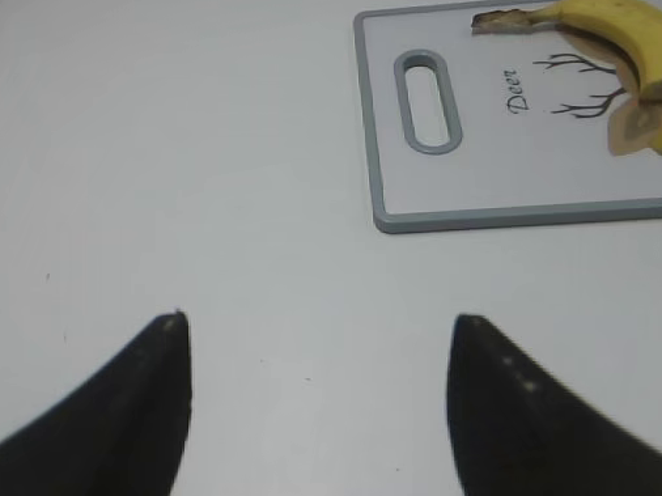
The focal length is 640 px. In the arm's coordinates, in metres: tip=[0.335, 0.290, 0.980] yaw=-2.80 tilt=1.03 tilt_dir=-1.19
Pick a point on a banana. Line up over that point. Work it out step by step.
Banana: pixel (640, 29)
Where the gripper would land: below the picture
Error right in the picture: about 0.222 m
Error up in the picture: about 0.328 m
Picture right, in the arm's axes = (cos(yaw), sin(yaw)) = (cos(-2.80), sin(-2.80)) = (-0.942, -0.335)
Picture up, in the arm's axes = (-sin(yaw), cos(yaw)) = (0.335, -0.942)
Move = error right * picture right + error up * picture up = 0.222 * (-0.942, -0.335) + 0.328 * (0.335, -0.942) = (-0.099, -0.383) m
New position = tip + move = (0.335, 0.290) + (-0.099, -0.383) = (0.236, -0.093) m
Distance to move = sqrt((-0.099)^2 + (-0.383)^2) = 0.396 m
Lined up before the move (within 0.02 m)? 0.396 >= 0.02, so no
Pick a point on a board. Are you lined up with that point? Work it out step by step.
Board: pixel (499, 178)
Where the gripper would land: below the picture
Error right in the picture: about 0.110 m
Error up in the picture: about 0.221 m
Picture right, in the arm's axes = (cos(yaw), sin(yaw)) = (cos(-2.80), sin(-2.80)) = (-0.942, -0.335)
Picture up, in the arm's axes = (-sin(yaw), cos(yaw)) = (0.335, -0.942)
Move = error right * picture right + error up * picture up = 0.110 * (-0.942, -0.335) + 0.221 * (0.335, -0.942) = (-0.030, -0.245) m
New position = tip + move = (0.335, 0.290) + (-0.030, -0.245) = (0.305, 0.045) m
Distance to move = sqrt((-0.030)^2 + (-0.245)^2) = 0.247 m
Lined up (within 0.02 m)? 0.247 >= 0.02, so no
